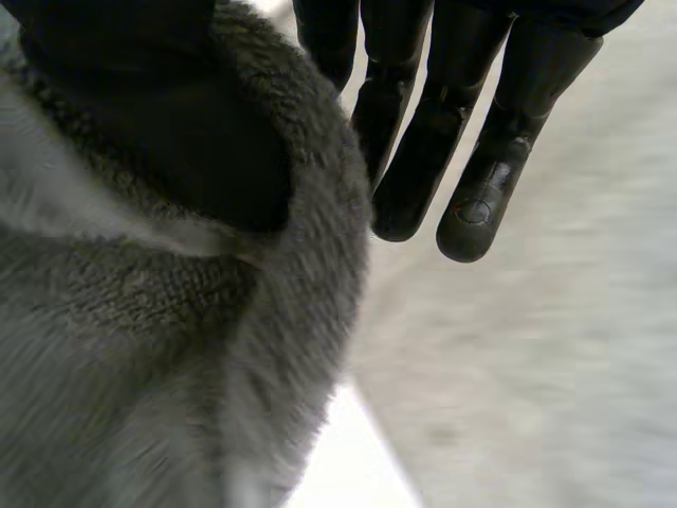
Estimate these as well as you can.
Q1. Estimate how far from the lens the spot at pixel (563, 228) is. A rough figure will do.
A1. ~510 millimetres

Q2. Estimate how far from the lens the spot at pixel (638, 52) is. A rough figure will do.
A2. ~527 millimetres

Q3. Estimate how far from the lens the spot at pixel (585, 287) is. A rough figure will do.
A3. ~483 millimetres

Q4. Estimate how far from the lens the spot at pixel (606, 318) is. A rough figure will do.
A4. ~466 millimetres

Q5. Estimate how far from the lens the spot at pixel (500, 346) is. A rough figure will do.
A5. ~504 millimetres

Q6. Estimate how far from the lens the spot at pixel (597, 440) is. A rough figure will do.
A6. ~440 millimetres

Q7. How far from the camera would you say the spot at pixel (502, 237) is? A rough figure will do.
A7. ~538 millimetres

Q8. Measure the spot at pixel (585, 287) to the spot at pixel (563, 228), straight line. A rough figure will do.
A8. ~77 millimetres

